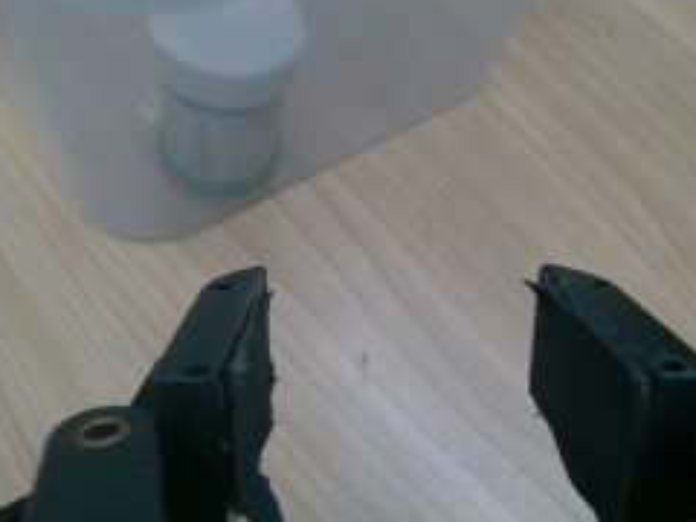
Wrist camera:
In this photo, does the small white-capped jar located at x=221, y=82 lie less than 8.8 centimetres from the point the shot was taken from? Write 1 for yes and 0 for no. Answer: 0
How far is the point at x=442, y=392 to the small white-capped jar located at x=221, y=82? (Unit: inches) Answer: Around 4.2 inches.
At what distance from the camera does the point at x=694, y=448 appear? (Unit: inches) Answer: Approximately 2.8 inches.
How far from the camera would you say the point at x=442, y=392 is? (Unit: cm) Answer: Looks like 18.7 centimetres.
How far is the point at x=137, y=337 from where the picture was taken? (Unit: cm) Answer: Looks like 17.6 centimetres.
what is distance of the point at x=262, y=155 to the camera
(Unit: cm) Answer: I'd say 18.4 centimetres.
